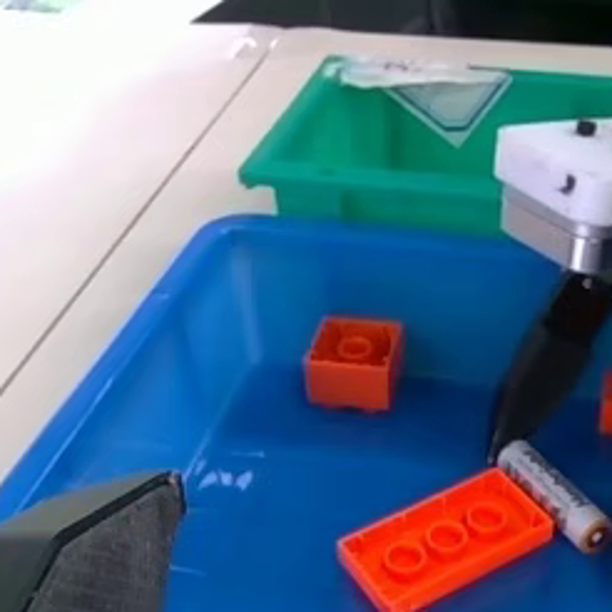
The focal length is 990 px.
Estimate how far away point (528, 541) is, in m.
0.300
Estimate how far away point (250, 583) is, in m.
0.301
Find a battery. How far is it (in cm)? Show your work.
Location: (583, 521)
Edges: (506, 446), (606, 546)
Size in pixels = √((606 - 506)² + (546 - 446)²) = 141 px
Real size ≈ 4.7 cm
Depth = focal length · real size / size in pixels = 990 · 4.7 / 141 = 33.0 cm
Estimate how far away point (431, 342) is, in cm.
37.0
